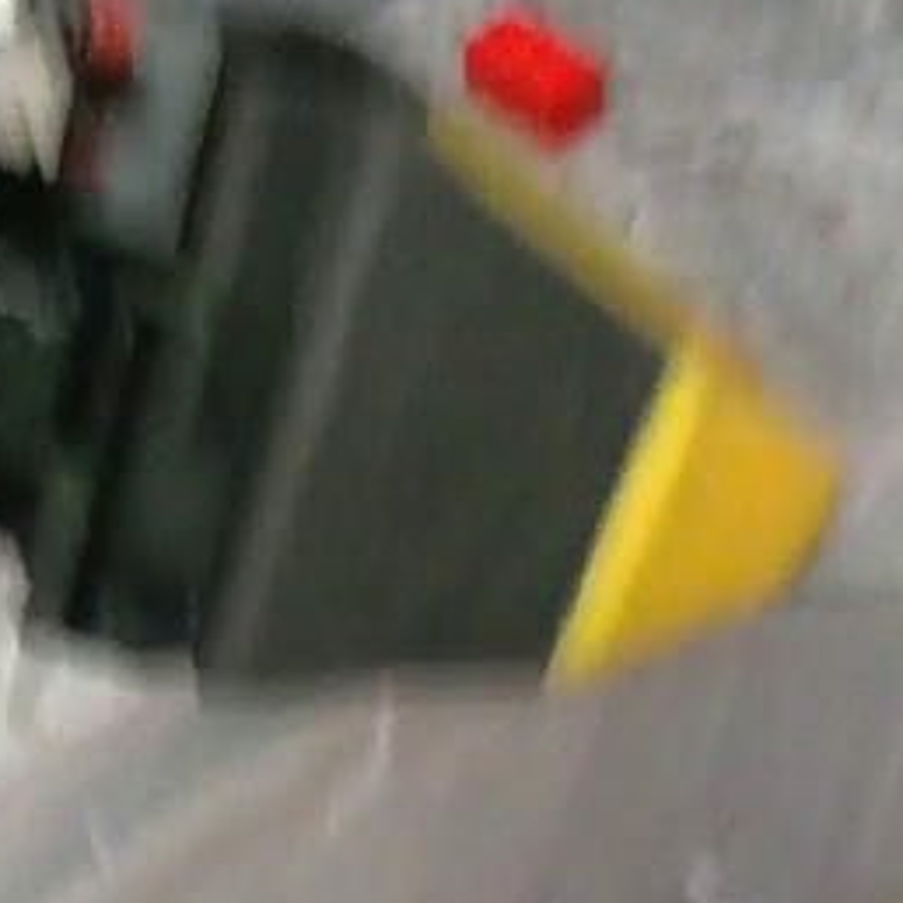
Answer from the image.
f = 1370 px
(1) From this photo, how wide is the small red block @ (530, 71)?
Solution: The small red block @ (530, 71): about 3.7 cm.
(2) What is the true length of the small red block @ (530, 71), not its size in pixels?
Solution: Around 6.4 cm, longest side.
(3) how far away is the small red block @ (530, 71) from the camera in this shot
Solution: About 57.3 cm.
